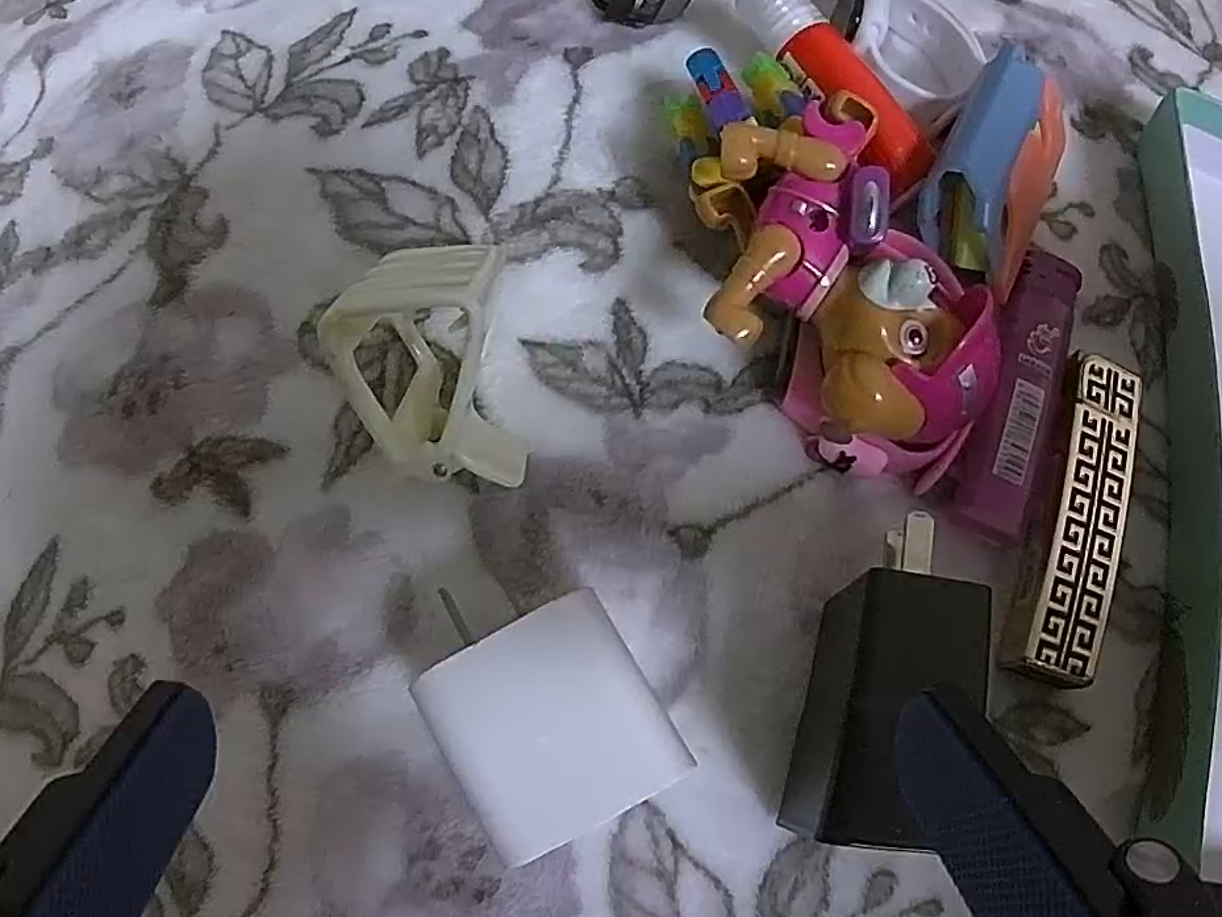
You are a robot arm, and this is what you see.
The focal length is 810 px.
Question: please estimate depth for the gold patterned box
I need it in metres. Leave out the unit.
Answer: 0.151

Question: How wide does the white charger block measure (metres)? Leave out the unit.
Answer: 0.040

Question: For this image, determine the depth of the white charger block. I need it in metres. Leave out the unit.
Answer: 0.143

